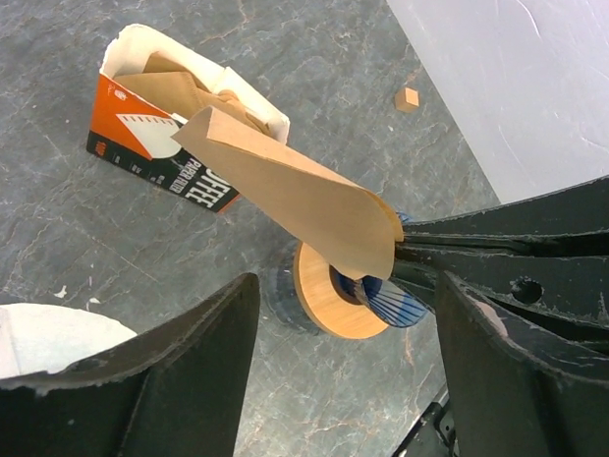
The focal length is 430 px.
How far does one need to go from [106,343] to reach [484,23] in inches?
25.84

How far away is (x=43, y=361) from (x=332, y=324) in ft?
0.704

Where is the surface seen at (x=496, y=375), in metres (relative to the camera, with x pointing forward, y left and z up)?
(0.080, -0.038, -0.029)

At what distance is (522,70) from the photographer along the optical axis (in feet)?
2.005

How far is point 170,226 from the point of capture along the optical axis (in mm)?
430

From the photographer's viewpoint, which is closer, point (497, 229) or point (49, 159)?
point (497, 229)

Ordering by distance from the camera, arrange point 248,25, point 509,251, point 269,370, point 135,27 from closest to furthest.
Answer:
point 509,251, point 135,27, point 269,370, point 248,25

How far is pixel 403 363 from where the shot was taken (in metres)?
0.526

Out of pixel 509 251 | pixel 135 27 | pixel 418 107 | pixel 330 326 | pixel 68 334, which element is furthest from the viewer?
pixel 418 107

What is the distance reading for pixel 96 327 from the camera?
8.87 inches

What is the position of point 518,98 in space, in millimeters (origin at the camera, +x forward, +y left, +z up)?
(636, -338, 205)

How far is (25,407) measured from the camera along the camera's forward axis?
0.155 feet

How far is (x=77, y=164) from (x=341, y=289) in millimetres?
263

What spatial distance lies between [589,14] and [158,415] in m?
0.675

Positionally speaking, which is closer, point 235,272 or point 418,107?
point 235,272

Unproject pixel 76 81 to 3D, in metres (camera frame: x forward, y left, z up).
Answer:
(0.421, 0.212, 0.138)

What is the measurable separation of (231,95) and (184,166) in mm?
73

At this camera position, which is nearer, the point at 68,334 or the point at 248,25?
the point at 68,334

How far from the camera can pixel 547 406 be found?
5.9cm

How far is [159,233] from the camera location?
424mm

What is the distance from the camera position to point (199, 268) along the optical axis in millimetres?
434

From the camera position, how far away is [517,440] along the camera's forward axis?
2.78 inches

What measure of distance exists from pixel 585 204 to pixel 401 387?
0.446 m
